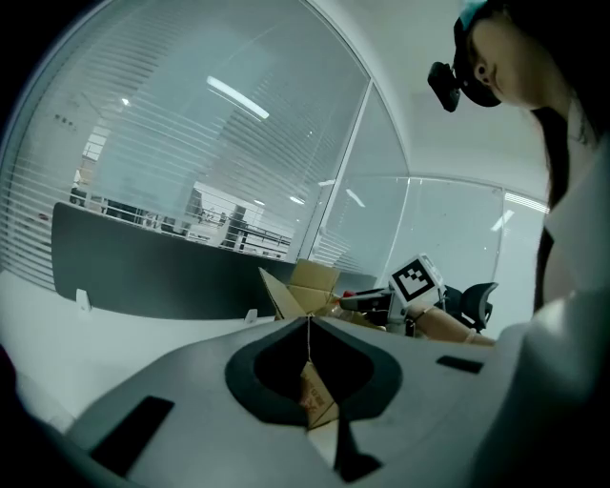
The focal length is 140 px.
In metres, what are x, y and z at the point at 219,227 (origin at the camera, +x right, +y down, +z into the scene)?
(-0.279, -0.060, 0.415)

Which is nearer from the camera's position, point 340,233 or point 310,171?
point 310,171

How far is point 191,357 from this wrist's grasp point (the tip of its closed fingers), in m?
0.089

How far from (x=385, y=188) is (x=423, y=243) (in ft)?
2.625

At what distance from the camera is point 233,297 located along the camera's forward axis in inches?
16.80

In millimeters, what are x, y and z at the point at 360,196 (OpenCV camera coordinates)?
(333, -307, 839)

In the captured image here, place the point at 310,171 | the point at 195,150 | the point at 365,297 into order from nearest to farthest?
1. the point at 365,297
2. the point at 195,150
3. the point at 310,171

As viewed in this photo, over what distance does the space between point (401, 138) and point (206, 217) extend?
175.8 cm

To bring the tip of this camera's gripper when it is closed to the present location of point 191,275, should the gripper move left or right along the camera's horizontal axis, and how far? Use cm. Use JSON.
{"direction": "left", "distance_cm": 32.4}

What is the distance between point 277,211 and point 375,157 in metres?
0.826

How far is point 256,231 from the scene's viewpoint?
19.65 inches

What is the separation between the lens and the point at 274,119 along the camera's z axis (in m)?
0.406

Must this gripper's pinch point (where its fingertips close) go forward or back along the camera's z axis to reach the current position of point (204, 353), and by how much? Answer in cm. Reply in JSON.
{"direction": "back", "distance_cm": 6.3}

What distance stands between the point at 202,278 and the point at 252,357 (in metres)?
0.408

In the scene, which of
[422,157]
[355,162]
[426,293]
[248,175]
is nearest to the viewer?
[426,293]

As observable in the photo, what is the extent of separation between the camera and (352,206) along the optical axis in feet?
2.614

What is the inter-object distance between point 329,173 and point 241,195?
1.381ft

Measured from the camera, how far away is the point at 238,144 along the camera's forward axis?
0.372 m

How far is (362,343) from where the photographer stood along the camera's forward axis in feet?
0.199

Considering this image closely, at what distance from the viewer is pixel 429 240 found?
1.273 m

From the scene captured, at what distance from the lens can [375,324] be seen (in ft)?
0.916

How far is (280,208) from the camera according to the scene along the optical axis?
536mm

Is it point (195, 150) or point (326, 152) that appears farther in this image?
point (326, 152)

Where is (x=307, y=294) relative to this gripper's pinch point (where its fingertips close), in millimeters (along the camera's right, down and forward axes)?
(-8, 108, 346)

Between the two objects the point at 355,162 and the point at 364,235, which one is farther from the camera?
the point at 364,235

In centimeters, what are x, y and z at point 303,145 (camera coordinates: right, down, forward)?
(-1.5, -40.8, 51.2)

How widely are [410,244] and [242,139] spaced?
173.2 centimetres
